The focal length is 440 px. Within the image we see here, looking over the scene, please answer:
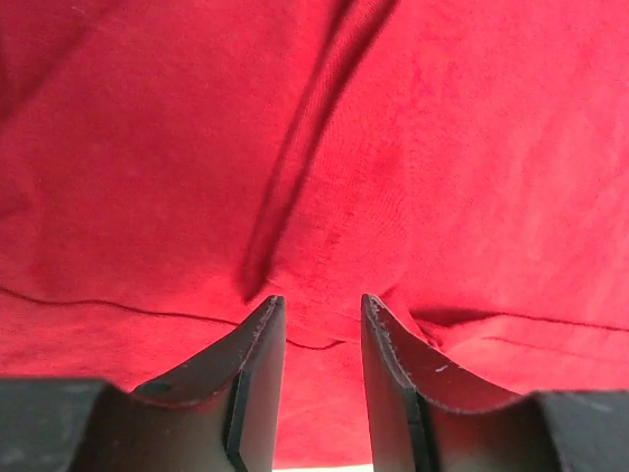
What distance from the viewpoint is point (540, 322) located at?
298 mm

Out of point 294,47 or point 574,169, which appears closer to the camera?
point 294,47

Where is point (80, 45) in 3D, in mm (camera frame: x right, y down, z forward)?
(-65, -52, 122)

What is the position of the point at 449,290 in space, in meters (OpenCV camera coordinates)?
(0.074, 0.030, 0.239)

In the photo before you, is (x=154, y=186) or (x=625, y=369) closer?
(x=154, y=186)

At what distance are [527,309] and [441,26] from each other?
7.69 inches

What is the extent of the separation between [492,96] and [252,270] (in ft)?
0.438

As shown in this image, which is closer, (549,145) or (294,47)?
(294,47)

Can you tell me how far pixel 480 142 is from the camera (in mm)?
207

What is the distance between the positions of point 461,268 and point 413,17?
129mm

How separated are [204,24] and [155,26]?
0.015m

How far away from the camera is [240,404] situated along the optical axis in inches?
2.84

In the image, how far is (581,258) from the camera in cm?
29.2

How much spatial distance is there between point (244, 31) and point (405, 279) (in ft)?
0.443

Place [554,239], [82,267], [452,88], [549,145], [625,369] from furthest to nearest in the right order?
[625,369]
[554,239]
[549,145]
[452,88]
[82,267]

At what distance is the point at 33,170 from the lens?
0.416ft

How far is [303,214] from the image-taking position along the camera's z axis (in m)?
0.174

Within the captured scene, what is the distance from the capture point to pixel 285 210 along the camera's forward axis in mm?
170

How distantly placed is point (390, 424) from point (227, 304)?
10.8 centimetres

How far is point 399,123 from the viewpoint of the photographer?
0.181 meters

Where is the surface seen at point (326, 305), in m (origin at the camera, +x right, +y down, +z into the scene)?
(0.005, 0.031, 0.192)

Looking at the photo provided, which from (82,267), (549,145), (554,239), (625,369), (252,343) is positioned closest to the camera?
(252,343)

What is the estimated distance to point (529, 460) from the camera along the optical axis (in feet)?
0.105
